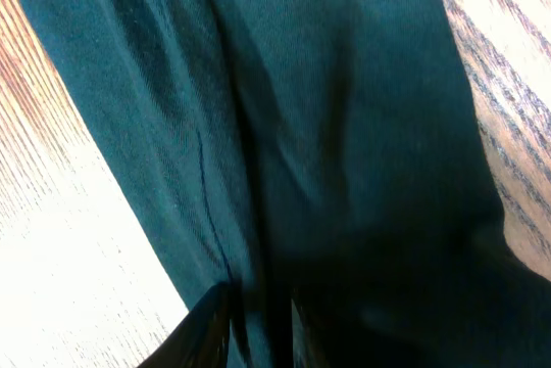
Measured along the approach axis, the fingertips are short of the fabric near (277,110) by 38 mm.
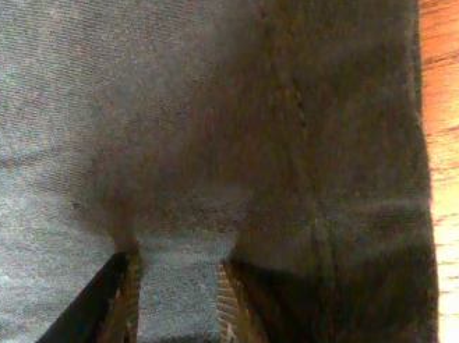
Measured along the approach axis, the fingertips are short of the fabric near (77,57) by 6 mm.
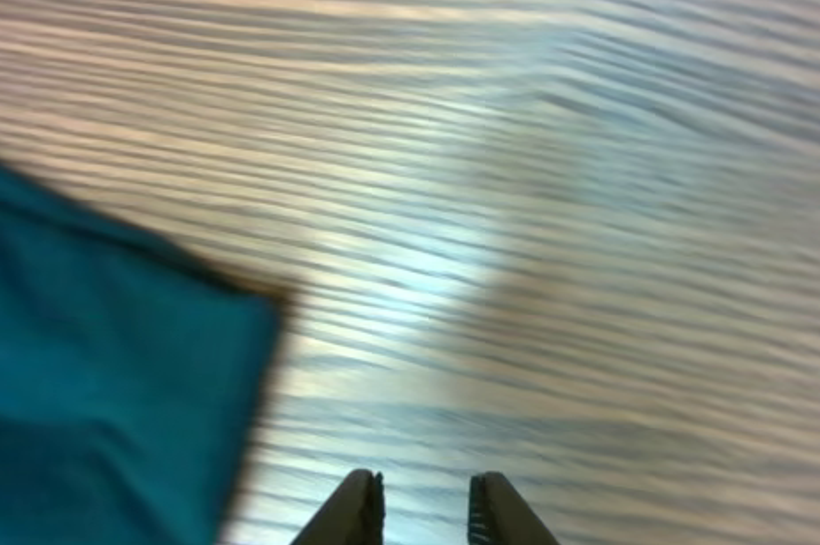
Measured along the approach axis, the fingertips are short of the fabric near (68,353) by 91 mm.
